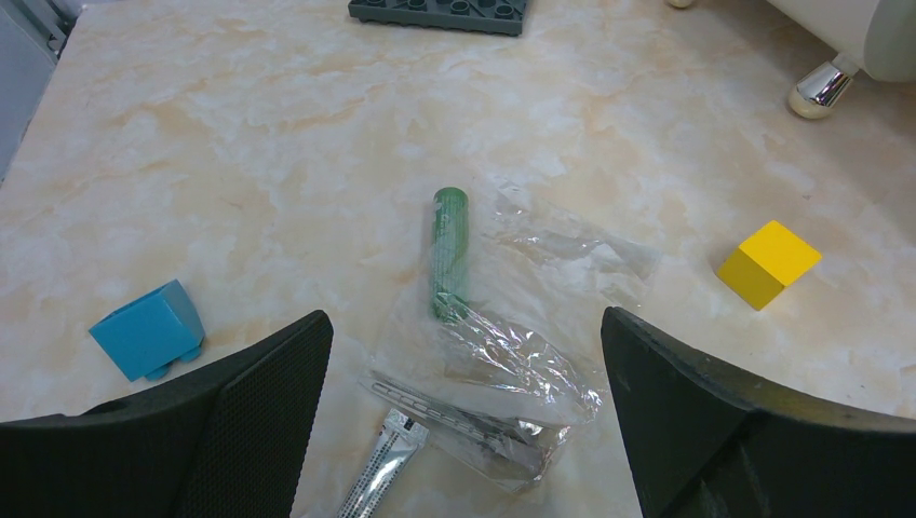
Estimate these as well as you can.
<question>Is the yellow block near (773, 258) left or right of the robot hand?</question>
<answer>right</answer>
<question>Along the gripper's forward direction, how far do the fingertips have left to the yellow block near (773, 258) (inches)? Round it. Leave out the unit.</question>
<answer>2</answer>
